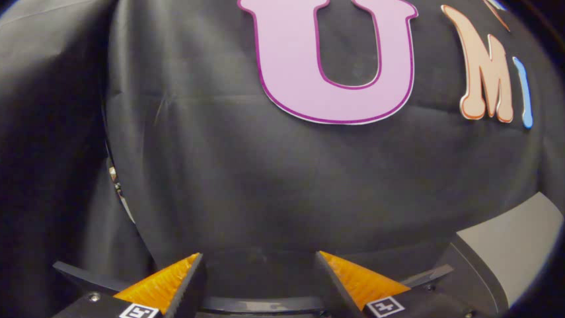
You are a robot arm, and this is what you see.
- the camera and the black cloth wall located at (256,176) less than 91 cm apart? (yes/no)
- Yes.
- Pixel (189,156) and the black cloth wall located at (256,176): distance? Report lengths in cm.
- 12.8 cm.
- Which has more distance from the camera: pixel (243,258) or pixel (188,27)?
- Pixel (243,258).
- Okay, how far behind pixel (337,53) does pixel (339,217) sit? Report lengths in cm.
- 9.7 cm.
- Along the viewing direction, how far away is pixel (299,184)? Report lengths in cm.
- 39.4 cm.
- what depth is pixel (189,156) at
Report lengths in cm.
- 35.6 cm.
